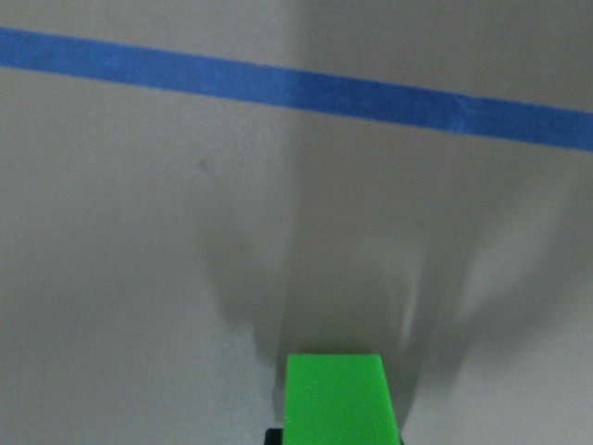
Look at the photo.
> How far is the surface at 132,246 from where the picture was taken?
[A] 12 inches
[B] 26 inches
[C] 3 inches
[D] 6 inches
[D] 6 inches
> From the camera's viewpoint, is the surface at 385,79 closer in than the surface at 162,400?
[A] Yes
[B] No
[A] Yes
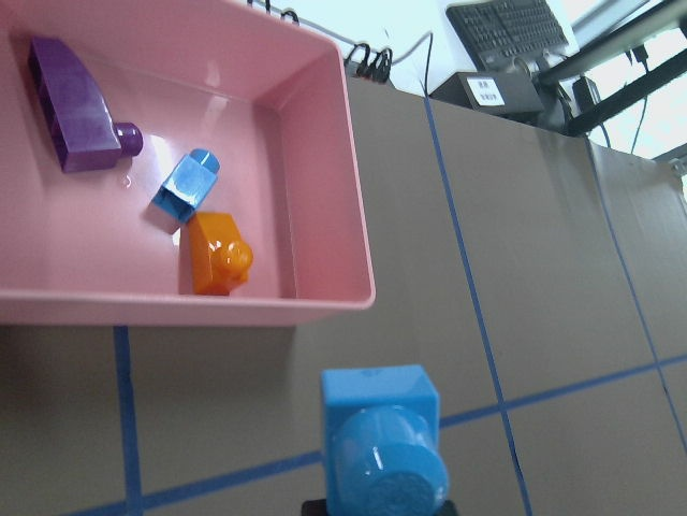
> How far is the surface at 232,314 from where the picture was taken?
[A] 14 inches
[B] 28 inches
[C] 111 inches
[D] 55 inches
[A] 14 inches
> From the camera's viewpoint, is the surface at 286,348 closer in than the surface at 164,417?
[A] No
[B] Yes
[A] No
